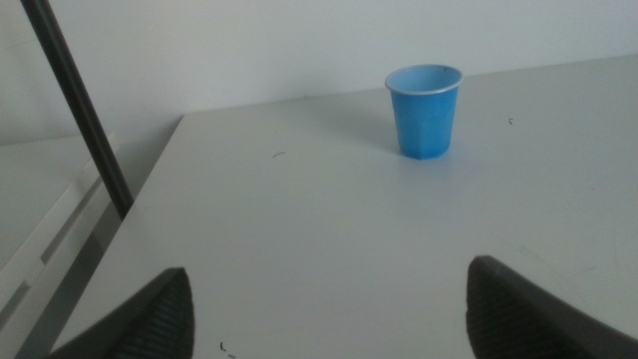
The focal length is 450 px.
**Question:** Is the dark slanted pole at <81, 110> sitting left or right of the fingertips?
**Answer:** left

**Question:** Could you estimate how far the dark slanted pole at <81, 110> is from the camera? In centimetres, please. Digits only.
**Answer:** 40.5

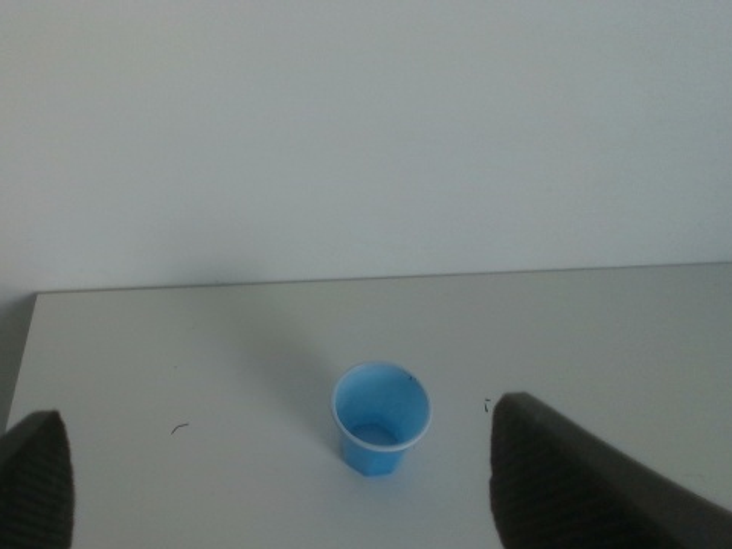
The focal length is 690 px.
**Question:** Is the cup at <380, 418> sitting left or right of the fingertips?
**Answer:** right

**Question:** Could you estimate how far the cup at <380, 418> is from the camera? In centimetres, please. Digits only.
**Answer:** 55.2

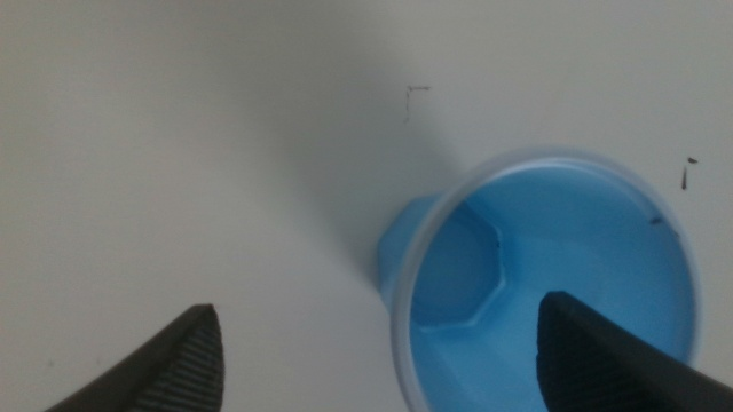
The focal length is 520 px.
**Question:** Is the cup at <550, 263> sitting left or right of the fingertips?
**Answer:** right

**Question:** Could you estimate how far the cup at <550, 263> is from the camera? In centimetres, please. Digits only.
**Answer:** 16.8

